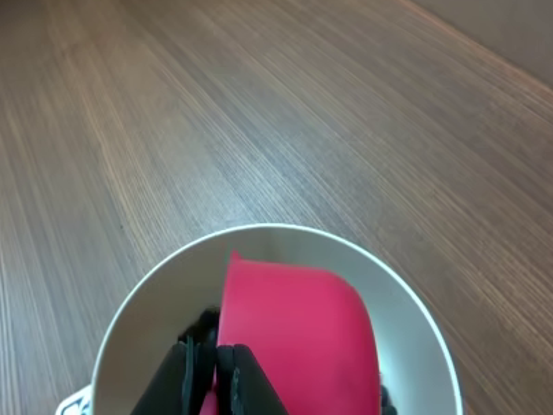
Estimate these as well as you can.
Prompt: Depth to the spot at pixel <483, 397>, please. No need to be exact. Tell me briefly.
Response: Maybe 286 mm.

Prompt: Point to the bowl, then give the depth in mm.
Response: <137, 334>, 239 mm

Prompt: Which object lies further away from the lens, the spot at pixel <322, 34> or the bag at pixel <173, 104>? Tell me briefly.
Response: I can't see the bag here.

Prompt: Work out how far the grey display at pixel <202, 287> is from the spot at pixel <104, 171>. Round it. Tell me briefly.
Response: No grey display in view, so I can't say.

